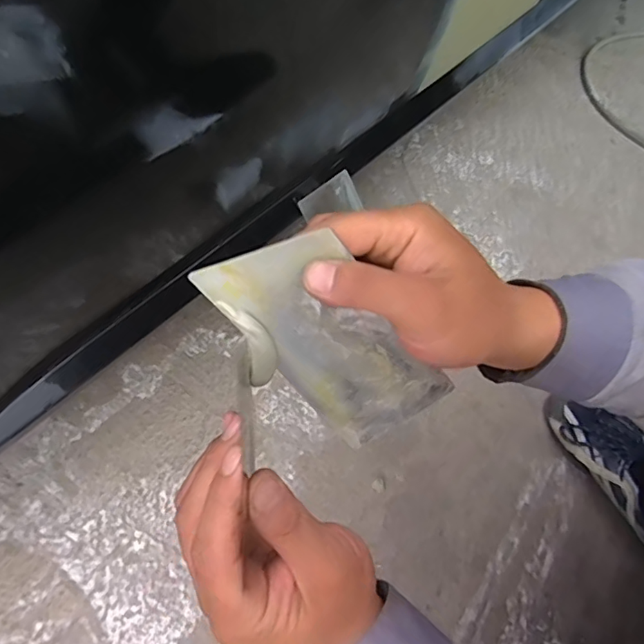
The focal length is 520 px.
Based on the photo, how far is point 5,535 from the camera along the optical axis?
0.69m

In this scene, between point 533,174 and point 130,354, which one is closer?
point 130,354

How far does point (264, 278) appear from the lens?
0.869 feet

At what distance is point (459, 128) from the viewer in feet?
3.56

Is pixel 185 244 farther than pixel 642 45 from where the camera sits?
No

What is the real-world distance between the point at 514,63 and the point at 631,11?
418 mm

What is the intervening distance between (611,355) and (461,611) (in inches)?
20.81

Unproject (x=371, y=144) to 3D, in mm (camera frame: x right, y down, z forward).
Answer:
(66, -238, 689)

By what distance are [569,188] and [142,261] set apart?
2.675 ft

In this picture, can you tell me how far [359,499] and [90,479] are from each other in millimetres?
377

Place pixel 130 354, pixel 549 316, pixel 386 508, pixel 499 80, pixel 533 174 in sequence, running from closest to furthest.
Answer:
pixel 549 316
pixel 386 508
pixel 130 354
pixel 533 174
pixel 499 80

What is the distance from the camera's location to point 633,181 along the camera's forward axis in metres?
1.00

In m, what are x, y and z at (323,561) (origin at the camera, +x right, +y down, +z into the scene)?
(0.000, 0.112, 0.240)

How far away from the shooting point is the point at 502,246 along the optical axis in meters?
0.95

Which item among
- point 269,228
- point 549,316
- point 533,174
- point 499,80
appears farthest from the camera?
point 499,80

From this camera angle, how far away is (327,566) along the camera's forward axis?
0.24 metres

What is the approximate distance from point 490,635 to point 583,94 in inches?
43.21

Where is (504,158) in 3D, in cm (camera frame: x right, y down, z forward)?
(37.1, -33.3, 105.0)

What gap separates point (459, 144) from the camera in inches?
42.12

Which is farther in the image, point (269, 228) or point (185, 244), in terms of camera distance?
point (185, 244)

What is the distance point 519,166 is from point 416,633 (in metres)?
0.96

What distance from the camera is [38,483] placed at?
71.8 centimetres

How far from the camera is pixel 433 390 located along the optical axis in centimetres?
30.1
